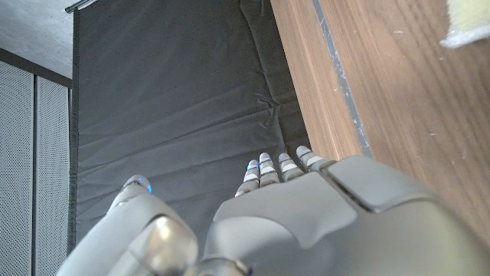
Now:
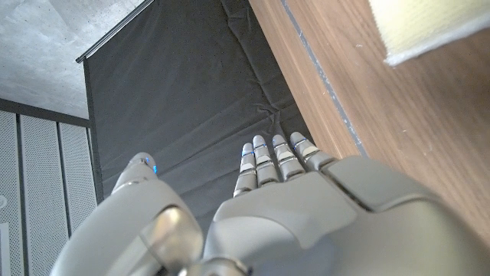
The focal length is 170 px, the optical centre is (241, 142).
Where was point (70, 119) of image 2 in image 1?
[50, 75]
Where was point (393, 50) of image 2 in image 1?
[461, 27]
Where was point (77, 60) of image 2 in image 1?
[67, 10]
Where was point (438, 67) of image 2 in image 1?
out of view
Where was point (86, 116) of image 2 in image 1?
[70, 76]
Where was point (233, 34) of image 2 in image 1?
[244, 16]
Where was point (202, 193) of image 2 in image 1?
[187, 176]
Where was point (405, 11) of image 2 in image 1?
out of view
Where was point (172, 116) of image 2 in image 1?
[166, 91]
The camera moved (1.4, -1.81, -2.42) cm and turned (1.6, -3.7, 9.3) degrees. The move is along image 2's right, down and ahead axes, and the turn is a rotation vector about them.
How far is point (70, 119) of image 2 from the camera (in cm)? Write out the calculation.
In image 1: (50, 75)
Lens distortion: small, but non-square pixels can throw off triangulation
Depth by eye ~ 126.2 cm
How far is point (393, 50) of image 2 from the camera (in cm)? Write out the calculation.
In image 1: (461, 27)
Lens distortion: small, but non-square pixels can throw off triangulation
Depth by eye ~ 10.9 cm
